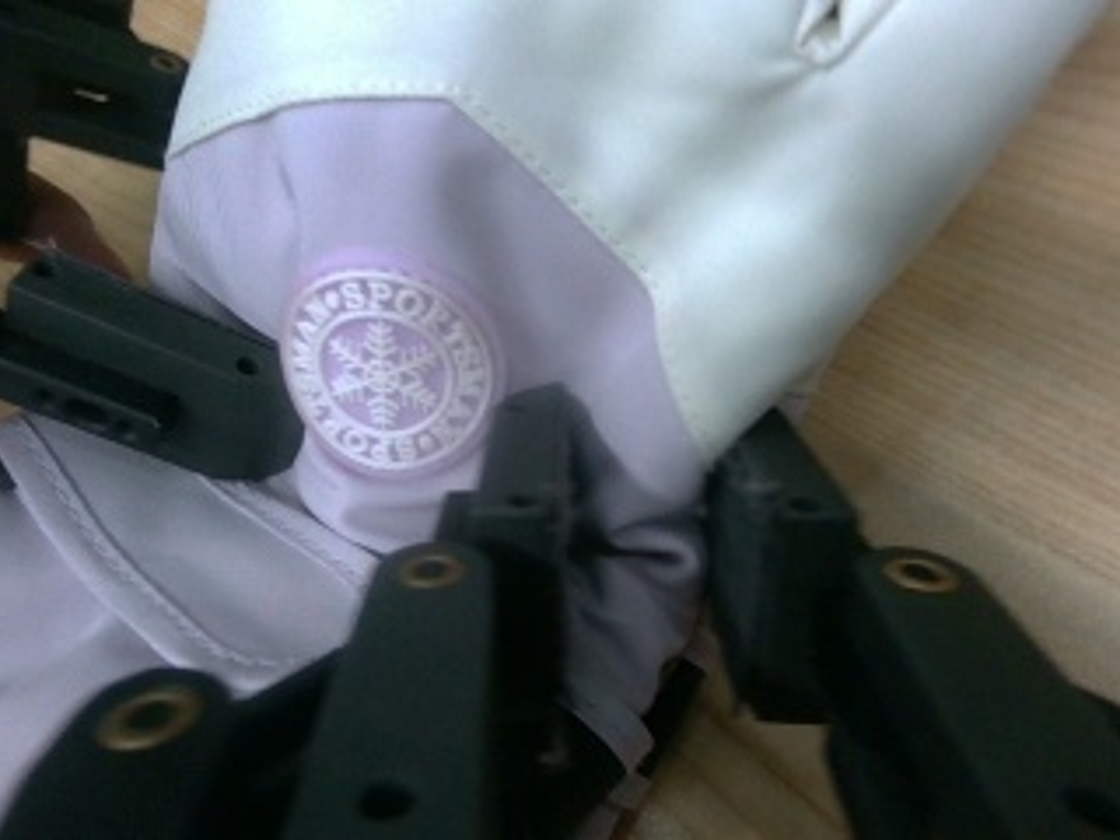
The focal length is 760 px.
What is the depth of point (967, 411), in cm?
11.6
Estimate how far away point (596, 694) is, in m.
0.089
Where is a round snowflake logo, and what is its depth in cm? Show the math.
Pixel: (390, 362)
Edge pixels: (288, 371), (491, 371)
Span in the image = 491 - 288 = 203 px
Actual span ≈ 2.5 cm
Distance from the camera = focal length * actual span / span in the image = 760 * 2.5 / 203 = 9.4 cm
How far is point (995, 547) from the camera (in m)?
0.108
